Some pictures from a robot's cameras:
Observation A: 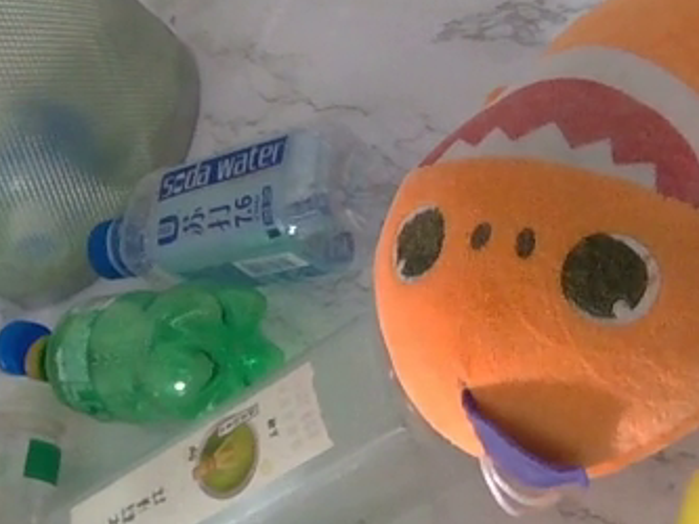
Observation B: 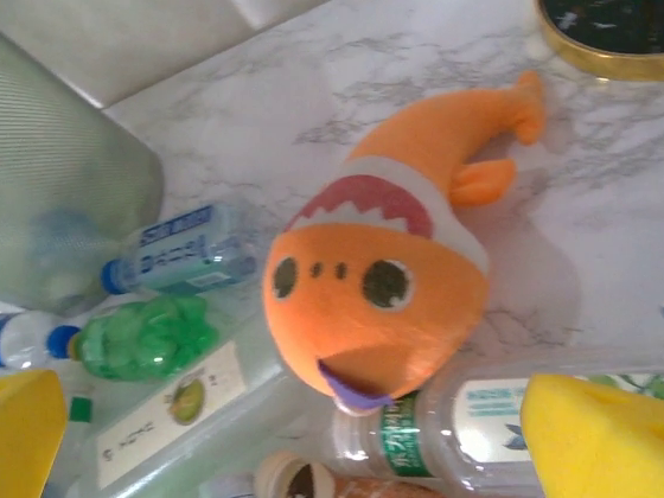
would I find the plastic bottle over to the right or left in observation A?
Left.

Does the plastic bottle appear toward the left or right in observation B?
Left.

